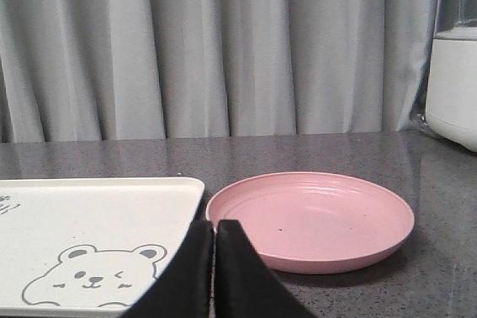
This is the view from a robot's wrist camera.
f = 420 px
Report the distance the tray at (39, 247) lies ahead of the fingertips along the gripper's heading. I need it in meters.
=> Still 0.260 m.
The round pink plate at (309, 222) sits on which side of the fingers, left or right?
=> right
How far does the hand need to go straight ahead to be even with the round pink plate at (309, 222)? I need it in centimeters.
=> About 27.4 cm.
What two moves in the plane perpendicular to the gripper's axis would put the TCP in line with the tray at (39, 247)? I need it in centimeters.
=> It's 17.5 cm to the left and 17.7 cm down.
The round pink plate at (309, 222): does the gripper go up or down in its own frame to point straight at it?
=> It's down in the gripper's frame.
